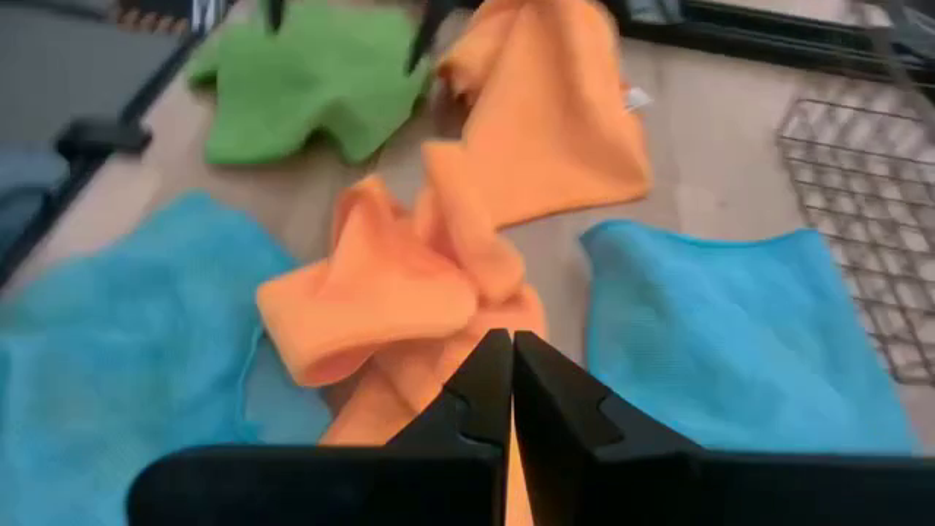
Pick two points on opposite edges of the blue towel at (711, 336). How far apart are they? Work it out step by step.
True size ≈ 16.4 cm
Opposite edges: (589, 331), (868, 344)
Apparent size = sqrt((868 - 589)^2 + (344 - 331)^2) = 279 px
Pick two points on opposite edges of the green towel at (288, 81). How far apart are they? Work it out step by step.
True size ≈ 19.1 cm
Opposite edges: (193, 83), (425, 80)
Apparent size = sqrt((425 - 193)^2 + (83 - 80)^2) = 232 px
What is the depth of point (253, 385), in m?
0.221
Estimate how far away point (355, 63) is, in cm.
35.1
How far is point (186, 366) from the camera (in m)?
0.233
